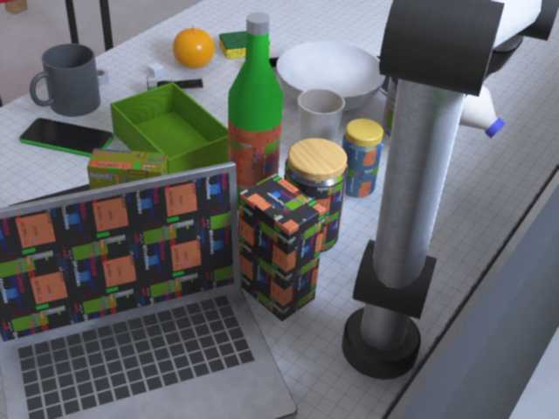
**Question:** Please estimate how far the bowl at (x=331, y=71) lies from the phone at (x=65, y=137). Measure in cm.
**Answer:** They're about 51.1 cm apart.

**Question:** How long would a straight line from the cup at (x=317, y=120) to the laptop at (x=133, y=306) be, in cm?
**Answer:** About 42.6 cm apart.

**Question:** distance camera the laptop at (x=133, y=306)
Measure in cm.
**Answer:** 92.7 cm or so.

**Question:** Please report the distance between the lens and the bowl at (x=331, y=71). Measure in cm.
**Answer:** That's 140.2 cm.

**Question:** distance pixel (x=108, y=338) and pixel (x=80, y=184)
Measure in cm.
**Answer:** That's roughly 32.3 cm.

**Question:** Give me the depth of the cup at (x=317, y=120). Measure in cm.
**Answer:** Estimated at 115.7 cm.

